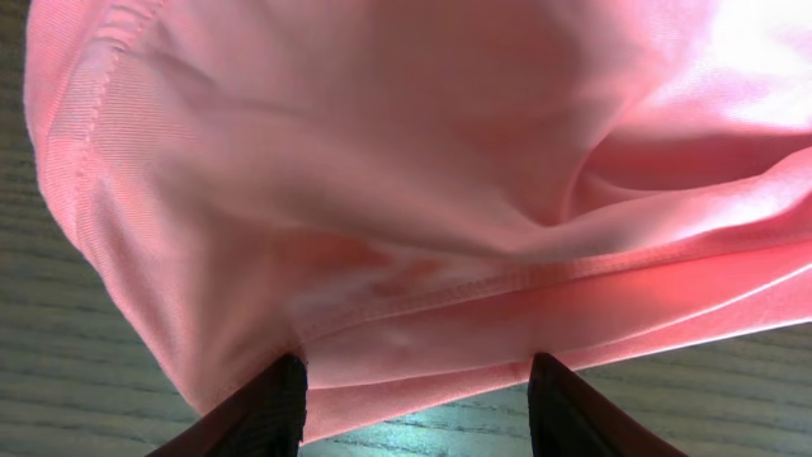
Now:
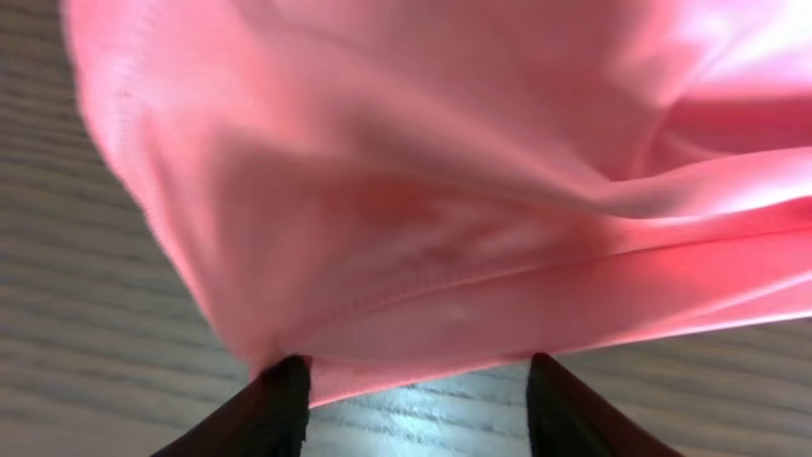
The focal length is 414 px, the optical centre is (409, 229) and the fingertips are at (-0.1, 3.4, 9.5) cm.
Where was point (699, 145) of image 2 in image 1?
[621, 186]
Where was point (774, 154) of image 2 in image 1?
[693, 191]
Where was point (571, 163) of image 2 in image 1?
[503, 211]
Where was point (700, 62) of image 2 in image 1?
[615, 111]
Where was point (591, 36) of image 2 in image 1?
[516, 89]
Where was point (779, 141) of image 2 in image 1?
[697, 178]
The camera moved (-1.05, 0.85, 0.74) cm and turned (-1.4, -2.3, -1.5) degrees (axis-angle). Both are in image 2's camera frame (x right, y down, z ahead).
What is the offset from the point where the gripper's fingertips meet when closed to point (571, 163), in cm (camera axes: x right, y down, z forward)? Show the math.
Same point in image 1: (503, 211)
Lens distortion: small
Corrected for the turn = (503, 211) rotated by (1.4, 2.3, 1.5) degrees = (521, 203)
Shift in x = 521 - 571 = -50 px
Pixels from centre = 521 - 409 = 112 px
Depth = (focal length · move right - pixels from centre · move ahead) / shift = (414 · (-1.05) - 112 · 0.74) / (-50) = (-434.7 - 82.88) / (-50) = -517.58 / (-50) = 10.4 cm
Right of the camera = (x - centre x) · depth / focal length = (571 - 409) · 10.4 / 414 = 4.1 cm
Down from the camera = (y - centre y) · depth / focal length = (163 - 229) · 10.4 / 414 = -1.7 cm
Offset = (right, down, depth) - fingertips = (4.1, -1.7, 10.4) - (-0.1, 3.4, 9.5) = (4.2, -5.1, 0.9) cm
Would closing now pinch that exact spot? no
